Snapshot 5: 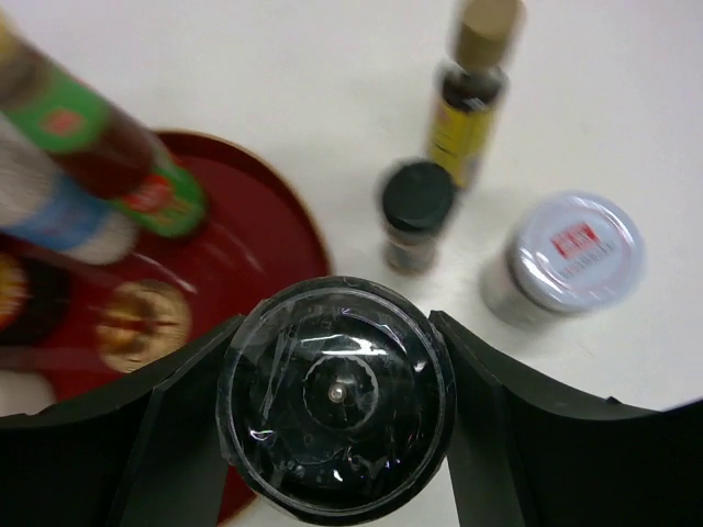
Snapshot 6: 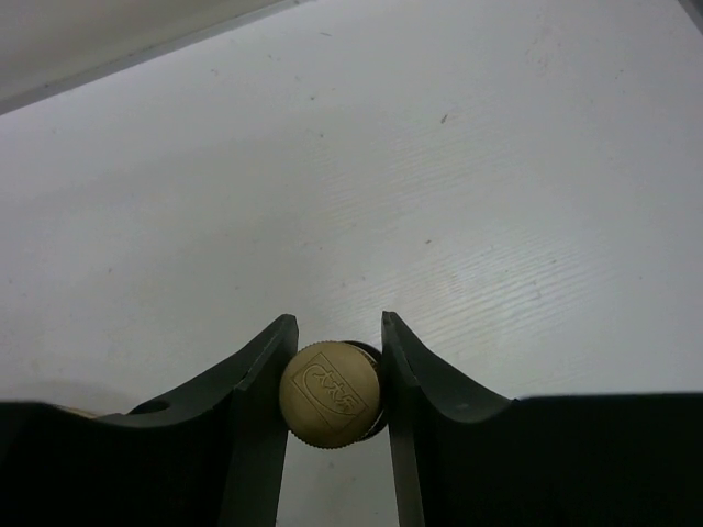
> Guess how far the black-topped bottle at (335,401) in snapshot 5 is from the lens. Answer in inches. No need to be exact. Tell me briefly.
Roughly 4 inches.
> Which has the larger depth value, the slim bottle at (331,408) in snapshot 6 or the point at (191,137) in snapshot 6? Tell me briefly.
Probably the point at (191,137) in snapshot 6.
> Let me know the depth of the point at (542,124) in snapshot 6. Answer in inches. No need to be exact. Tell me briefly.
Roughly 12 inches.
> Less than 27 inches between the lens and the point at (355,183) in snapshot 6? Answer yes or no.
yes
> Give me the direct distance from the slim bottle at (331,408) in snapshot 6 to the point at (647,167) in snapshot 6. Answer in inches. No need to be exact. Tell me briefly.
Around 11 inches.
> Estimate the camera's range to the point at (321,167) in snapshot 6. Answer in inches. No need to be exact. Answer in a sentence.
Its depth is about 12 inches.
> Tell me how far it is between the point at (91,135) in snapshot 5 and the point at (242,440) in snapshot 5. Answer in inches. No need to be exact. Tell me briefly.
Around 7 inches.
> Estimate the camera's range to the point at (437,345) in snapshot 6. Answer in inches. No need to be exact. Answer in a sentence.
The point at (437,345) in snapshot 6 sits about 10 inches away.
